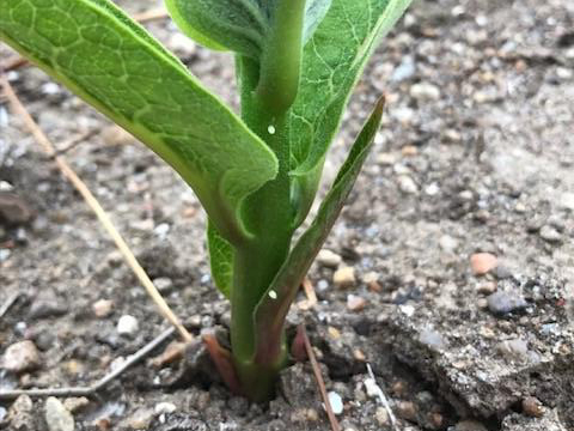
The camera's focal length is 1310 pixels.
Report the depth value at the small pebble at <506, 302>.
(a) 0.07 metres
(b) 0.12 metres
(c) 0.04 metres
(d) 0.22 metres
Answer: (d) 0.22 metres
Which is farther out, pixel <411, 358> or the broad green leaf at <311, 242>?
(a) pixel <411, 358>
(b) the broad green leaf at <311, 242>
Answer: (a) pixel <411, 358>
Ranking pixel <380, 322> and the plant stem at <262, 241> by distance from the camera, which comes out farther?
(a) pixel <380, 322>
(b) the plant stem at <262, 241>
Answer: (a) pixel <380, 322>
